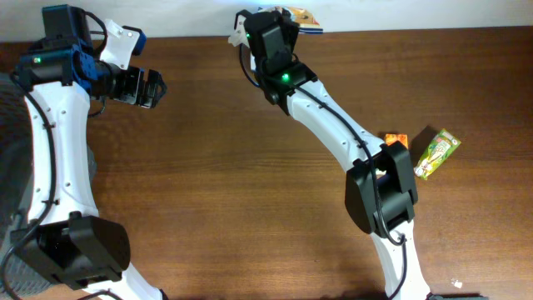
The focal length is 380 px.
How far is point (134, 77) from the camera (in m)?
0.66
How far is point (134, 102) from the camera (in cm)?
65.9
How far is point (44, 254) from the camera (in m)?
0.43
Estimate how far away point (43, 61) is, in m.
0.49
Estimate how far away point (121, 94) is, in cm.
66.4
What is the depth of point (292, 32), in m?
0.75
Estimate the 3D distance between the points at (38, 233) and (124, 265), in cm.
10.9
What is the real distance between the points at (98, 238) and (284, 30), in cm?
51.6
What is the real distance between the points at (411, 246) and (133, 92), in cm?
52.9
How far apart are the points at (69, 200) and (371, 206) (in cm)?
38.6
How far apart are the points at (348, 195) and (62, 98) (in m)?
0.41
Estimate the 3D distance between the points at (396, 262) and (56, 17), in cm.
63.1
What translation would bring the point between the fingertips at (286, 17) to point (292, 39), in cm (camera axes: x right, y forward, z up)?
1.0, -7.4, -7.1
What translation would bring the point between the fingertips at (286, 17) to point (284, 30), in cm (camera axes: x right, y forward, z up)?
-0.8, -8.6, -5.7
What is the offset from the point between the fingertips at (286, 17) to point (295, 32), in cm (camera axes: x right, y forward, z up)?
1.4, -8.7, -6.2
